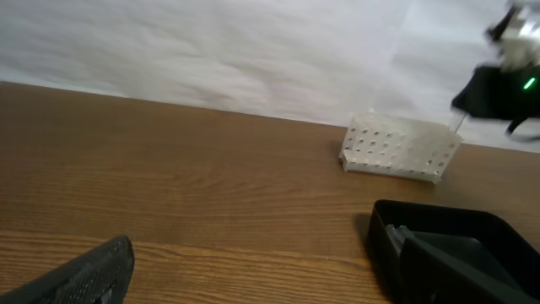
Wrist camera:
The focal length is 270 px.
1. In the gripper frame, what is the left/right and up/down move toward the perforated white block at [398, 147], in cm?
right 22.1 centimeters, down 12.6 centimeters
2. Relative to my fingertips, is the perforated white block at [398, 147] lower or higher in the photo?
higher
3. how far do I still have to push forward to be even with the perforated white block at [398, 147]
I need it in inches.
14.2 inches
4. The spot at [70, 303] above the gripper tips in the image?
no
